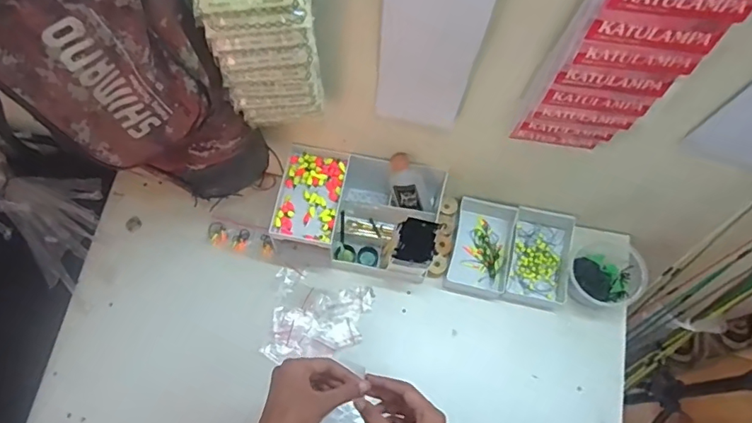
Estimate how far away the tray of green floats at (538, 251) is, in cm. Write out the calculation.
Edges: (549, 211), (532, 306)
True size ≈ 14.4 cm
Size in the image = √((549 − 532)² + (306 − 211)²) = 97 px
Focal length ≈ 520 px
Depth = focal length × true size ÷ size in the image = 520 × 14.4 ÷ 97 = 77.2 cm
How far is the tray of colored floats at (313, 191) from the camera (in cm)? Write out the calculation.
Edges: (319, 149), (299, 242)
True size ≈ 13.6 cm
Size in the image = √((319 − 299)² + (242 − 149)²) = 95 px
Depth = focal length × true size ÷ size in the image = 520 × 13.6 ÷ 95 = 74.4 cm
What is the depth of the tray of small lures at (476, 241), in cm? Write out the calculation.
Edges: (490, 202), (471, 293)
True size ≈ 14.1 cm
Size in the image = √((490 − 471)² + (293 − 202)²) = 93 px
Depth = focal length × true size ÷ size in the image = 520 × 14.1 ÷ 93 = 78.8 cm
